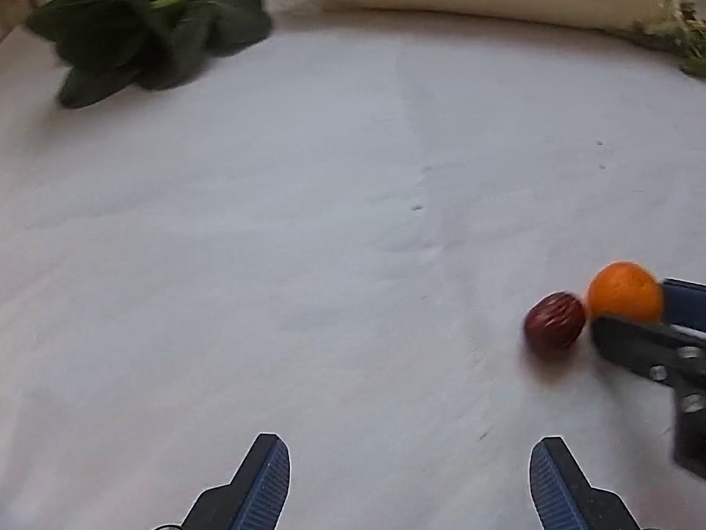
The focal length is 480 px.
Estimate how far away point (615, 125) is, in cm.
24.4
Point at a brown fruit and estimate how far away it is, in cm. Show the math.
Position in the image: (555, 323)
Opposite edges: (535, 305), (574, 344)
Size in the image = √((574 − 535)² + (344 − 305)²) = 55 px
Actual size ≈ 2.0 cm
Distance from the camera = focal length × actual size / size in the image = 480 × 2.0 / 55 = 17.5 cm
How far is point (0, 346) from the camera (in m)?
0.17
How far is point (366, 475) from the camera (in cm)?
15.6
